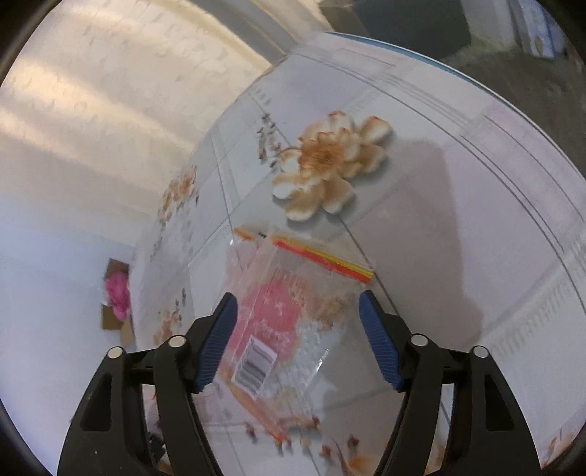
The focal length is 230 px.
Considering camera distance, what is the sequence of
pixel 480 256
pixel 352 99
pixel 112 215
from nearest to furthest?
1. pixel 480 256
2. pixel 352 99
3. pixel 112 215

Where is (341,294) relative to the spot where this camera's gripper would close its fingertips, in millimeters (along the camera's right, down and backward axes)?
(26, -2, -10)

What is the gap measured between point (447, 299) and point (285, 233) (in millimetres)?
128

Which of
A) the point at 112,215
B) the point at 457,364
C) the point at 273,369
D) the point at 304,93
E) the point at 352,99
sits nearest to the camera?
the point at 457,364

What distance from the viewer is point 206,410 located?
0.188 m

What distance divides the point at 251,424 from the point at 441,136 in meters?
0.277

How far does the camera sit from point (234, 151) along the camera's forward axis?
0.270m

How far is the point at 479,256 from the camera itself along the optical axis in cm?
9.3

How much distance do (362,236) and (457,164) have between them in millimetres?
81

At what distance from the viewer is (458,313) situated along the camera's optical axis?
0.305 feet

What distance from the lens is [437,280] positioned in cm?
10.5

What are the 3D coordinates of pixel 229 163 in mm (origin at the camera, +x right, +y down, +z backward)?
(-89, -99, -268)

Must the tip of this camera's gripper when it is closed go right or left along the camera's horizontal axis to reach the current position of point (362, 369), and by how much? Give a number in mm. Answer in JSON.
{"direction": "right", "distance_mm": 37}

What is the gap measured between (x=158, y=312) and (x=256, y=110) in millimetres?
350

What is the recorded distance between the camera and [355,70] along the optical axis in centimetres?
18.3

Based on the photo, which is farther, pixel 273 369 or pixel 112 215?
pixel 112 215

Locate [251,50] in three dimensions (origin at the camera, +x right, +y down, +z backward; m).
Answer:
(-0.173, -0.706, -0.597)

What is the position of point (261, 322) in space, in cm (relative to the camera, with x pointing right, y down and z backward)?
(-3.0, 6.6, -17.2)

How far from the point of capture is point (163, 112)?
2.107 feet

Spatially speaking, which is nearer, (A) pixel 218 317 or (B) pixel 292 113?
(A) pixel 218 317

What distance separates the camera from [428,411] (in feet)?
0.140

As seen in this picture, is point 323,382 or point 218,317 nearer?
point 218,317

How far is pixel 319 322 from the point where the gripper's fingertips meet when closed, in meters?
0.025

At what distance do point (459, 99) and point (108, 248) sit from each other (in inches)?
54.40

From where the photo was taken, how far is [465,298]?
0.092 metres

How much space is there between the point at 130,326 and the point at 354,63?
1.292 metres

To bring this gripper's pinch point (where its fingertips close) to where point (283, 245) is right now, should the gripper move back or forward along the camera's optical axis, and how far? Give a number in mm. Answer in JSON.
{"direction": "forward", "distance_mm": 49}
